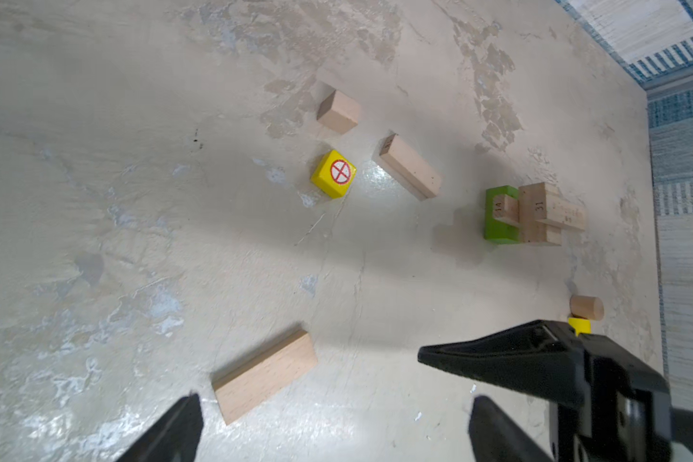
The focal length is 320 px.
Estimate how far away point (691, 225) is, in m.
0.650
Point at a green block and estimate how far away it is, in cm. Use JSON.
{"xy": [499, 231], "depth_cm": 37.9}
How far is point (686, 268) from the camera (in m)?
0.639
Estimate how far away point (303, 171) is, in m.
0.288
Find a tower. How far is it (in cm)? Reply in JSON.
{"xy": [541, 214], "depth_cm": 31.2}
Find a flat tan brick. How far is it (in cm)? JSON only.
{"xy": [263, 376], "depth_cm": 23.5}
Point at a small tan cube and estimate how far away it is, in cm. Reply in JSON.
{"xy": [337, 111], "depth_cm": 27.9}
